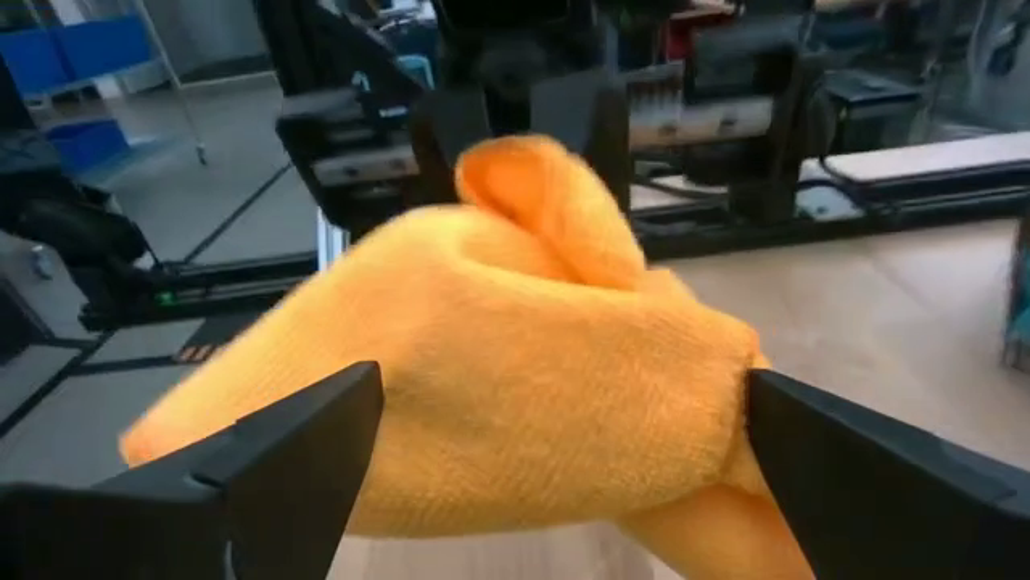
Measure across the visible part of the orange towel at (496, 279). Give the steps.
True size ≈ 9.0 cm
Edges: (463, 533), (516, 137)
Apparent size = √((516 − 463)² + (533 − 137)²) = 400 px
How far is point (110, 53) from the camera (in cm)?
320.3
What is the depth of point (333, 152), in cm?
20.6
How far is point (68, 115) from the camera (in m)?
3.698
